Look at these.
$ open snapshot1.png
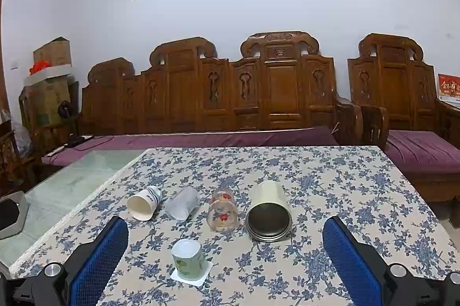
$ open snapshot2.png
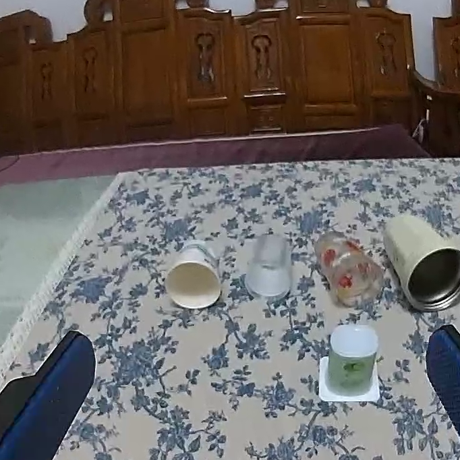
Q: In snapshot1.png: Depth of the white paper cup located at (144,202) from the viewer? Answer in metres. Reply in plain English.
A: 0.546 m.
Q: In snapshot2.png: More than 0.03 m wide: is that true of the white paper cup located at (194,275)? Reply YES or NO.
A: YES
